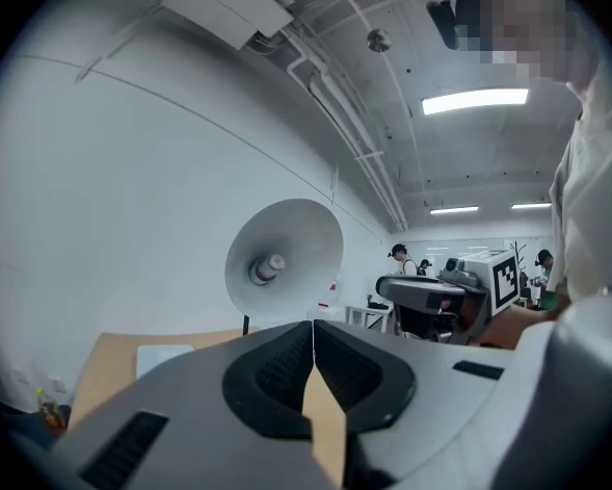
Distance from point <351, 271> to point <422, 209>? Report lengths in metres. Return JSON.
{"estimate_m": 3.8}
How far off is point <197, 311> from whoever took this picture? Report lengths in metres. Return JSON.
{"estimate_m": 0.8}
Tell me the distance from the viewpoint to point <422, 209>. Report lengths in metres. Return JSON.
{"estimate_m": 4.2}
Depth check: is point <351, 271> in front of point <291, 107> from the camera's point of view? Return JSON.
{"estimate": false}
